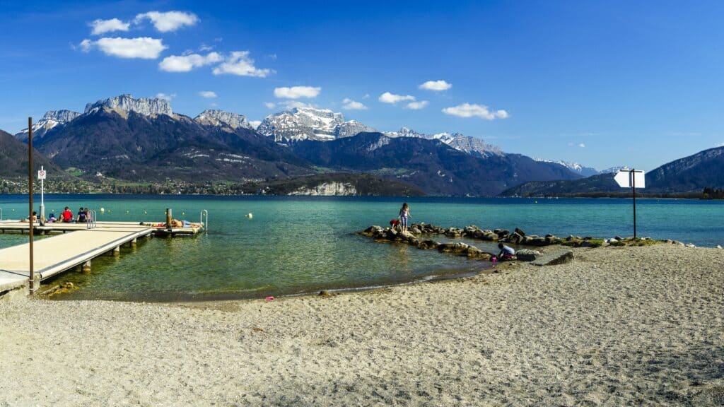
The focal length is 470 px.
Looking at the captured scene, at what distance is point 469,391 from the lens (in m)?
8.37

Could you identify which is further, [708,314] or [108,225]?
[108,225]

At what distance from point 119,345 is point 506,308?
11.7 meters

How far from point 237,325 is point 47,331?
16.7ft

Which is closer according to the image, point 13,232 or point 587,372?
point 587,372

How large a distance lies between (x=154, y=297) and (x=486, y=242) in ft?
101

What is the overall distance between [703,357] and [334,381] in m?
7.13

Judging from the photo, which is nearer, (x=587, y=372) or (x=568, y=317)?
(x=587, y=372)

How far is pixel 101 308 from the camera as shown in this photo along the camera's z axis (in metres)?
16.2

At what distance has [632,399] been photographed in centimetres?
736

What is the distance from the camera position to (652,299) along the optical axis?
15844 mm

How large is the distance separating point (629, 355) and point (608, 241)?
29.6 metres

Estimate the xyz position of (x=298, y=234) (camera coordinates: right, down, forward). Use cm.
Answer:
(-676, 332, 4928)

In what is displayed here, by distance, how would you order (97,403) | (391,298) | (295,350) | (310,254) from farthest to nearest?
1. (310,254)
2. (391,298)
3. (295,350)
4. (97,403)

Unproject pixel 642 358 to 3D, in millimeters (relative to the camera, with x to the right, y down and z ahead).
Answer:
(5752, 3184, 9570)

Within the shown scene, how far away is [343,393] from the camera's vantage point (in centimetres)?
846

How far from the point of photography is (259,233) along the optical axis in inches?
1983

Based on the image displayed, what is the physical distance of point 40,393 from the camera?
27.6 ft

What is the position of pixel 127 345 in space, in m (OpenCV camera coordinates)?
(-5.90, 3.59, 11.74)

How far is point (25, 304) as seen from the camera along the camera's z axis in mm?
16812

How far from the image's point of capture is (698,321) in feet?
40.8

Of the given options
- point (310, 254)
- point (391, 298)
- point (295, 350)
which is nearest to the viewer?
point (295, 350)

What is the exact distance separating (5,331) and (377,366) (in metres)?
10.4
